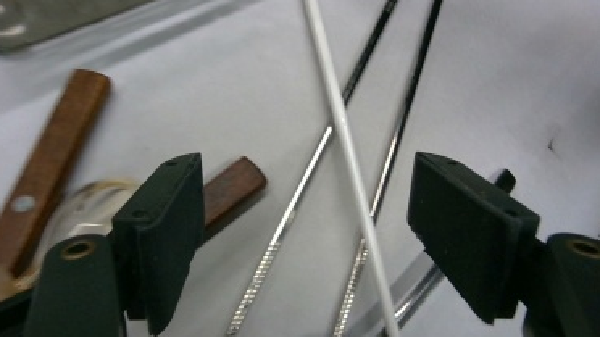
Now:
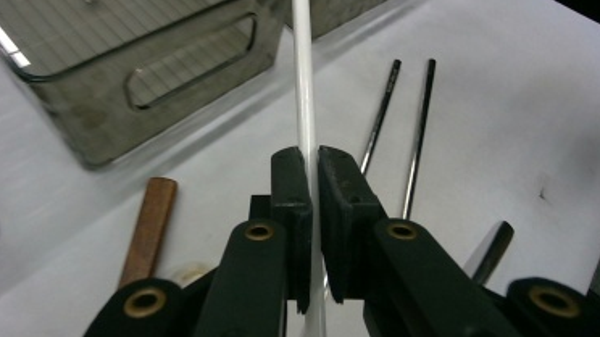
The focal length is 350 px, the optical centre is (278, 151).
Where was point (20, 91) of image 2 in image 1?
out of view
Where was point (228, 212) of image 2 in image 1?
[173, 123]
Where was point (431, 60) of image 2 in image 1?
out of view
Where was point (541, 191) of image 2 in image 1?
[549, 141]
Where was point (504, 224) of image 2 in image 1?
[505, 173]
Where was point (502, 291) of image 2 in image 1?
hidden
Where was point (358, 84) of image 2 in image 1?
[353, 1]
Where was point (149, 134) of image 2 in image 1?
[81, 19]
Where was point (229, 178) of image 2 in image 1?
[181, 84]
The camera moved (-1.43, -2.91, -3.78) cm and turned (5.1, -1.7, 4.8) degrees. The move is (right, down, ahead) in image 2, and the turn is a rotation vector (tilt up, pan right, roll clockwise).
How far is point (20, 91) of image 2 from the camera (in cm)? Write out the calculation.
Same point in image 1: out of view, so can't triangulate
Depth by eye ≈ 21.5 cm
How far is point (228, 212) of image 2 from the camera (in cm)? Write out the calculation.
Same point in image 1: (173, 123)
Lens distortion: small
Without the rotation = (173, 123) rotated by (-5.1, 1.7, -4.8) degrees = (184, 163)
Shift in y = 163 − 212 = -49 px
Pixels from centre = 163 − 151 = 12 px
Depth = (focal length × move down − pixels from centre × move ahead) / shift = (350 × (-2.91) − 12 × (-3.78)) / (-49) = (-1018.5 − (-45.36)) / (-49) = -973.14 / (-49) = 19.9 cm
